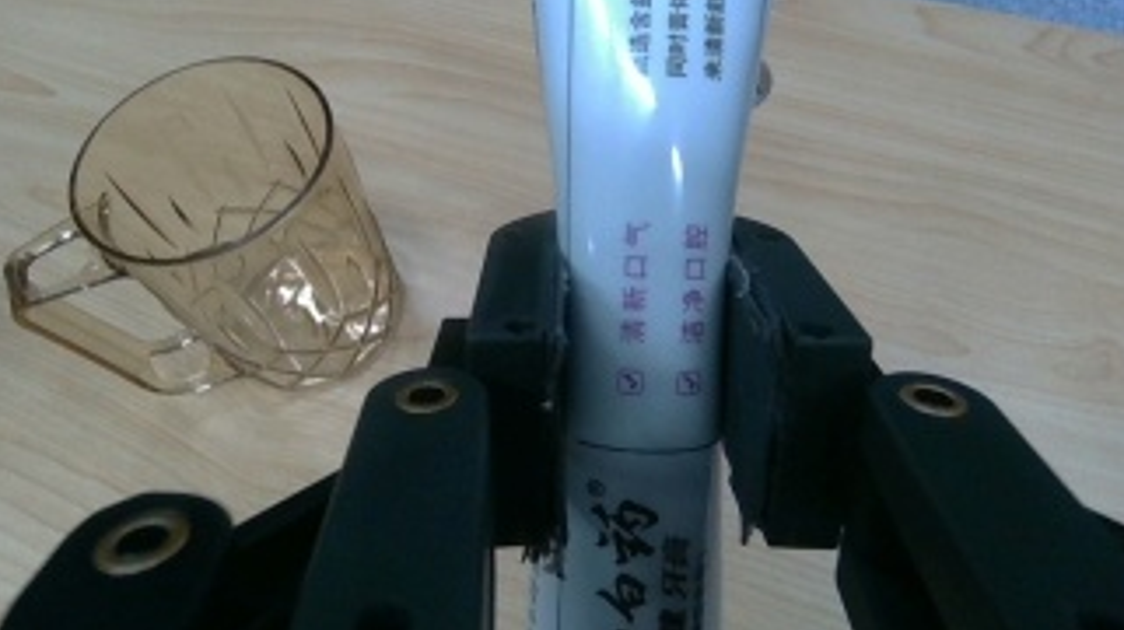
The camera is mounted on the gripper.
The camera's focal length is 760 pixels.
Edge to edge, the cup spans 0.11 metres.
